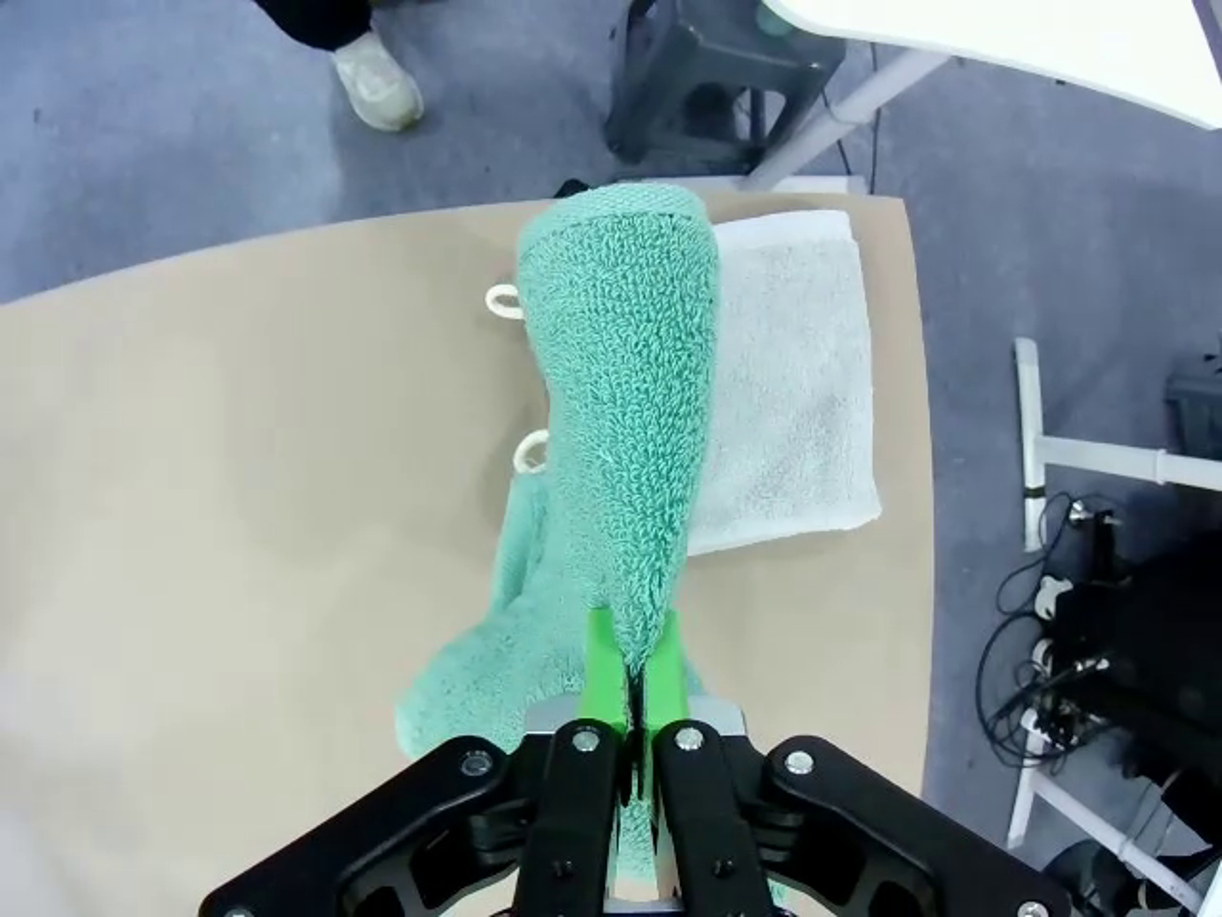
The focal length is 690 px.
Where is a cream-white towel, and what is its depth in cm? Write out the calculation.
Position in the image: (787, 472)
Opposite edges: (767, 217), (785, 535)
Apparent size = sqrt((785 - 767)**2 + (535 - 217)**2) = 319 px
Actual size ~ 18.7 cm
Depth = focal length * actual size / apparent size = 690 * 18.7 / 319 = 40.4 cm
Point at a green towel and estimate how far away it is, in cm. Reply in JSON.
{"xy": [617, 266], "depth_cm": 13.2}
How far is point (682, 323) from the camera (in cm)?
13.3
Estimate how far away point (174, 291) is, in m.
0.35
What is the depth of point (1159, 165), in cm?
142.8
